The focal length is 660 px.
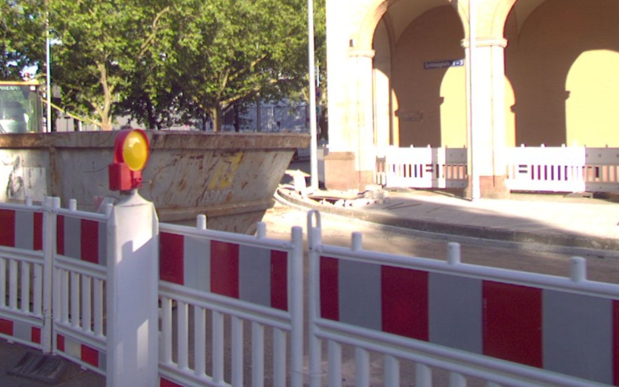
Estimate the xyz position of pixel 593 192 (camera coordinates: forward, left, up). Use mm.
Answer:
(14789, -5943, 63)

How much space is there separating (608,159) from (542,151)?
1.27 m

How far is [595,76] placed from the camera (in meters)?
16.4

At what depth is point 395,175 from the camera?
16734 mm

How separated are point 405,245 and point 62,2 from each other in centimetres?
2392

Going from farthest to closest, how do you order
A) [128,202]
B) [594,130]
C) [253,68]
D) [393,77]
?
1. [253,68]
2. [393,77]
3. [594,130]
4. [128,202]

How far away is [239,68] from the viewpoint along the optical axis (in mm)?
50938

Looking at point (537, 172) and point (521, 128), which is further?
point (521, 128)

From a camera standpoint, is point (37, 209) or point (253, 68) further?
point (253, 68)

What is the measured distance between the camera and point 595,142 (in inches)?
652

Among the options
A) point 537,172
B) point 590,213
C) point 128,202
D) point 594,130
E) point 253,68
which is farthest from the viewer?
point 253,68

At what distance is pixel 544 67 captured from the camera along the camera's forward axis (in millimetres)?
16910

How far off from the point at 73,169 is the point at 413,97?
563 inches

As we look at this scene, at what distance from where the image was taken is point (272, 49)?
146ft

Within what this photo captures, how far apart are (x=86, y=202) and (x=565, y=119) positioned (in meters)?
14.3

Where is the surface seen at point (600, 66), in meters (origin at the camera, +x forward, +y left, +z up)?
(16.37, -6.86, 2.96)

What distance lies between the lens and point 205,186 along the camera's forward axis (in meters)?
5.28

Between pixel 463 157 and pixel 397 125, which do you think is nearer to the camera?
pixel 463 157

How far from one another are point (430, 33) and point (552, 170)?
5.15 metres

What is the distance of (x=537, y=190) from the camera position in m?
15.2

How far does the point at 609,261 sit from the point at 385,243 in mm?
3085

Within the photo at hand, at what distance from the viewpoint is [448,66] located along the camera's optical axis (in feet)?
59.0

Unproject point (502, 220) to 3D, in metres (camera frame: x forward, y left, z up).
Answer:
(11.78, -3.24, -0.41)
